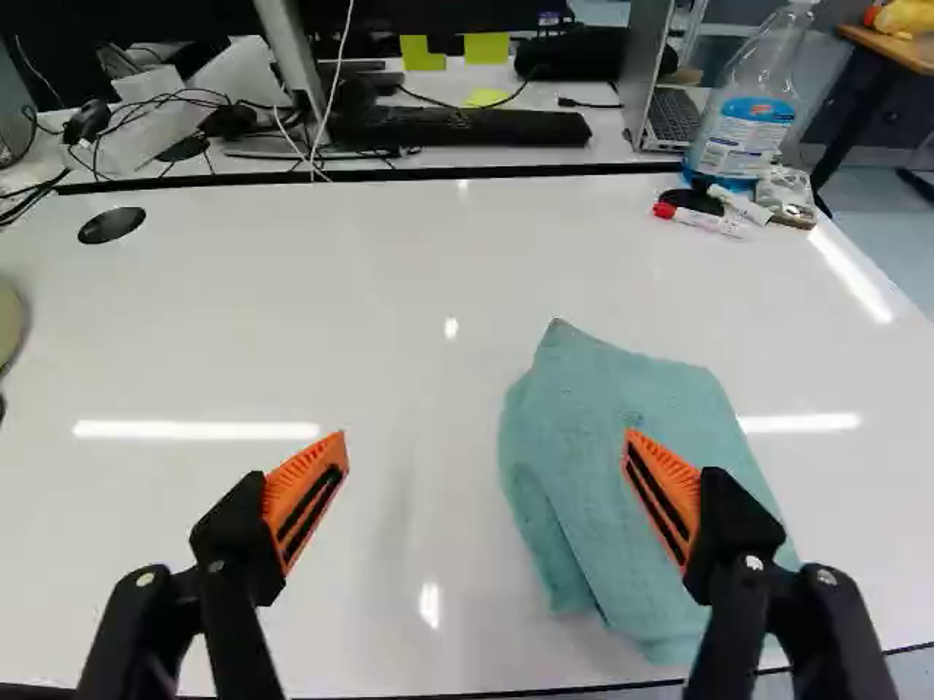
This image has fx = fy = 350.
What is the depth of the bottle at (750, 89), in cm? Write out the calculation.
Actual span ≈ 10.6 cm
Opposite edges: (719, 77), (797, 108)
Apparent span = √((797 − 719)² + (108 − 77)²) = 84 px
Depth = focal length × actual span ÷ apparent span = 350 × 10.6 ÷ 84 = 44.2 cm
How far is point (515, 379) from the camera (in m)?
0.320
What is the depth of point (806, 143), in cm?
178.9
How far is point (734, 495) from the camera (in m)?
0.114
